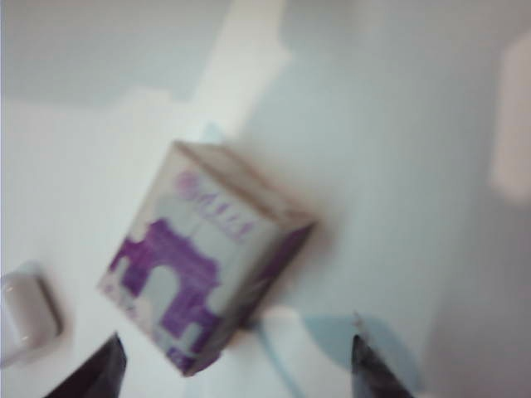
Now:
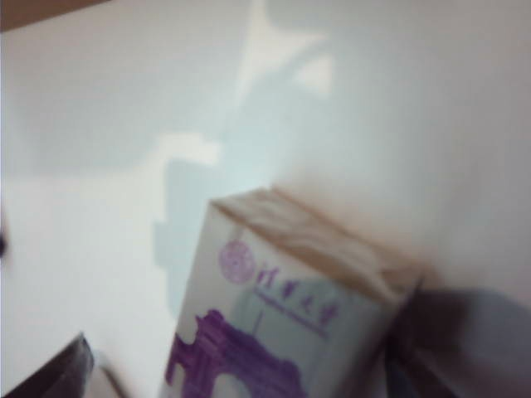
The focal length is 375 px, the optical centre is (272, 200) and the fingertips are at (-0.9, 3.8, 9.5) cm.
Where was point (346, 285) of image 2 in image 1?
[260, 210]
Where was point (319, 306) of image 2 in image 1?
[239, 223]
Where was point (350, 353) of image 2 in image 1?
[254, 256]
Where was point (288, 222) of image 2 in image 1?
[230, 168]
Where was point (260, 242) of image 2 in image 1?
[207, 175]
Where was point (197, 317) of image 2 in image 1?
[147, 223]
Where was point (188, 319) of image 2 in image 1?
[140, 224]
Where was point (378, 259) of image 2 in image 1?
[287, 204]
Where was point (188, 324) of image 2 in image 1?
[140, 228]
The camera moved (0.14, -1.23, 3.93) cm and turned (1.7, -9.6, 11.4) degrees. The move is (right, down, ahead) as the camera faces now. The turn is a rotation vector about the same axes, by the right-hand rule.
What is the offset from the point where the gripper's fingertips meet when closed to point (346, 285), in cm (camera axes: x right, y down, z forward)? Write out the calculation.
Match in image 1: (260, 210)
Lens distortion: small
With the camera's turn undone = (260, 210) rotated by (-1.7, 9.6, -11.4) degrees = (326, 217)
Shift in y = 217 - 285 = -68 px
Pixels from centre = 217 - 200 = 17 px
Depth = (focal length × move down - pixels from centre × move ahead) / shift = (375 × (-1.23) - 17 × 3.93) / (-68) = (-461.25 - 66.81) / (-68) = -528.06 / (-68) = 7.8 cm
Right of the camera = (x - centre x) × depth / focal length = (346 - 272) × 7.8 / 375 = 1.5 cm
Down from the camera = (y - centre y) × depth / focal length = (285 - 200) × 7.8 / 375 = 1.8 cm
From the fingertips = (right, down, depth) - fingertips = (1.5, 1.8, 7.8) - (-0.9, 3.8, 9.5) = (2.4, -2.0, -1.7) cm
Between the fingers? no
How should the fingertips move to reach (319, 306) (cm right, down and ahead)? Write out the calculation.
Match in image 1: (239, 223)
Lens distortion: small
With the camera's turn undone = (239, 223) rotated by (-1.7, 9.6, -11.4) degrees = (308, 234)
Shift in y = 234 - 306 = -72 px
Pixels from centre = 234 - 200 = 34 px
Depth = (focal length × move down - pixels from centre × move ahead) / shift = (375 × (-1.23) - 34 × 3.93) / (-72) = (-461.25 - 133.62) / (-72) = -594.87 / (-72) = 8.3 cm
Right of the camera = (x - centre x) × depth / focal length = (319 - 272) × 8.3 / 375 = 1.0 cm
Down from the camera = (y - centre y) × depth / focal length = (306 - 200) × 8.3 / 375 = 2.3 cm
From the fingertips = (right, down, depth) - fingertips = (1.0, 2.3, 8.3) - (-0.9, 3.8, 9.5) = (1.9, -1.5, -1.2) cm
Between the fingers? no
